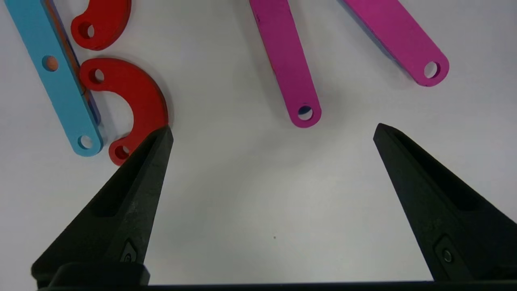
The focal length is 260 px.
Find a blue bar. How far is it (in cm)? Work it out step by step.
Pixel: (60, 76)
Edges: (41, 81), (78, 64)
Span in pixels = √((78 - 41)² + (81 - 64)²) = 41 px
Real span ≈ 2.3 cm
Distance from the camera = focal length × real span / span in pixels = 260 × 2.3 / 41 = 14.6 cm
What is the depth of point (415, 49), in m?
0.148
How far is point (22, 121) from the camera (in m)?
0.178
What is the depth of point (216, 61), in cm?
16.4
